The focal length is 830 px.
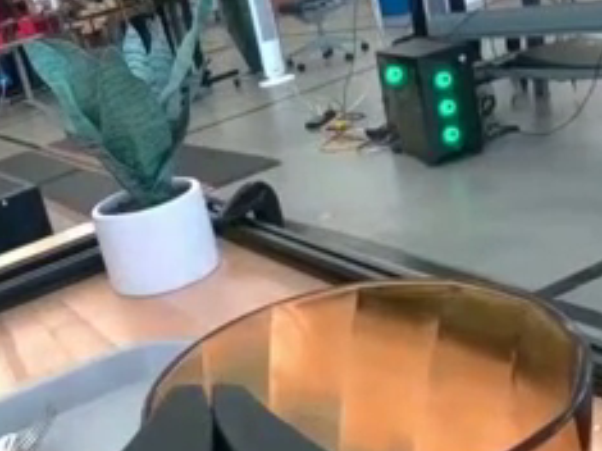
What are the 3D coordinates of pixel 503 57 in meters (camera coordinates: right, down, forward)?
(0.851, -0.722, 3.959)

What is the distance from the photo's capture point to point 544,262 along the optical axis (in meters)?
2.720

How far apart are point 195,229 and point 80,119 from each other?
5.22 inches

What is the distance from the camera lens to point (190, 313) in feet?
2.113

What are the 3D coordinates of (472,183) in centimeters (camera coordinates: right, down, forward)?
(65.5, -16.0, 353.7)

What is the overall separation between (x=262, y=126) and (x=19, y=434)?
15.767ft

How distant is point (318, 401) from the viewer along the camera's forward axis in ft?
0.642

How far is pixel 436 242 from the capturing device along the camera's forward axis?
304.1 centimetres

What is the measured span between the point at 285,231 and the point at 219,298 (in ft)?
0.343

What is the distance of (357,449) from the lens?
19.4 cm

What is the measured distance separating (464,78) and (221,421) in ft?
12.495

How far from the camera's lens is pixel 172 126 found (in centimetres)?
69.2

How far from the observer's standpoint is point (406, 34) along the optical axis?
4.212 metres

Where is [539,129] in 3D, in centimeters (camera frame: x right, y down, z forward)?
(101.4, -41.1, 399.2)

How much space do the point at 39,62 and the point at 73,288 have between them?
212mm

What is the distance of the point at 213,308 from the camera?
645mm

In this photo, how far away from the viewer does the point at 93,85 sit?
2.135 feet
